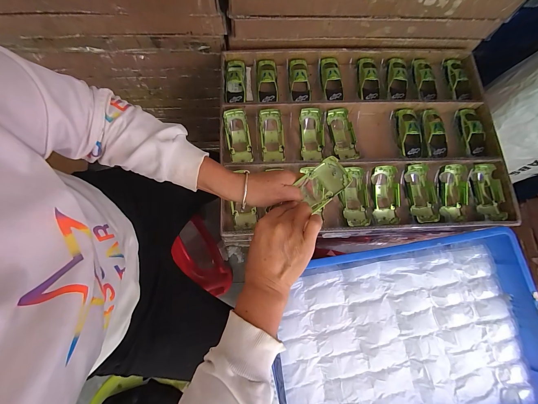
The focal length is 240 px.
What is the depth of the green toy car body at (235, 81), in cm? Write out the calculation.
Opposite edges: (235, 60), (235, 102)
Actual span ≈ 10.6 cm
Span in the image = 102 - 60 = 42 px
Depth = focal length × actual span / span in the image = 240 × 10.6 / 42 = 60.6 cm
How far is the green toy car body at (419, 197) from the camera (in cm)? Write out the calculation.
Opposite edges: (414, 163), (426, 223)
Actual span ≈ 13.9 cm
Span in the image = √((426 - 414)² + (223 - 163)²) = 61 px
Depth = focal length × actual span / span in the image = 240 × 13.9 / 61 = 54.7 cm
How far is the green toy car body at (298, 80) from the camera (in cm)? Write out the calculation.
Opposite edges: (297, 59), (300, 101)
Actual span ≈ 10.6 cm
Span in the image = √((300 - 297)² + (101 - 59)²) = 42 px
Depth = focal length × actual span / span in the image = 240 × 10.6 / 42 = 60.6 cm
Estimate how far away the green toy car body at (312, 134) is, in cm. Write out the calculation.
Opposite edges: (310, 107), (312, 161)
Actual span ≈ 12.7 cm
Span in the image = √((312 - 310)² + (161 - 107)²) = 54 px
Depth = focal length × actual span / span in the image = 240 × 12.7 / 54 = 56.4 cm
